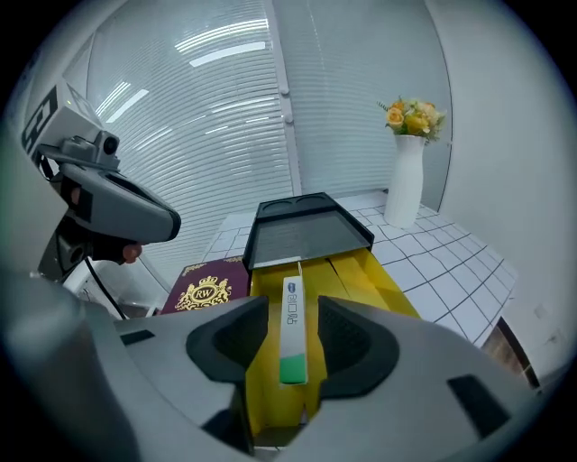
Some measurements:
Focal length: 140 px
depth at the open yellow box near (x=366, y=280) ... 0.21m
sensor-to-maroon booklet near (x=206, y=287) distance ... 0.19m
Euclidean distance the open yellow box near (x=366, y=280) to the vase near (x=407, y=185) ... 0.26m
